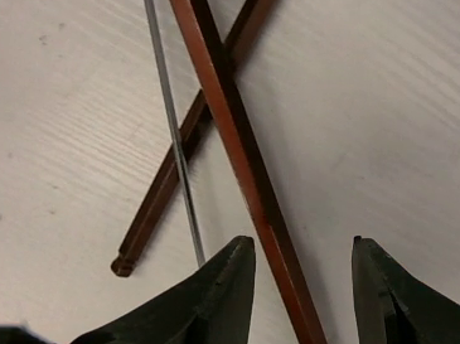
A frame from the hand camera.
Is the hand placed to the left of the thin grey shaft at 170,105?
no

Would the gripper fingertips overshoot the thin grey shaft at 170,105 given a forward move of 76 millimeters?
yes

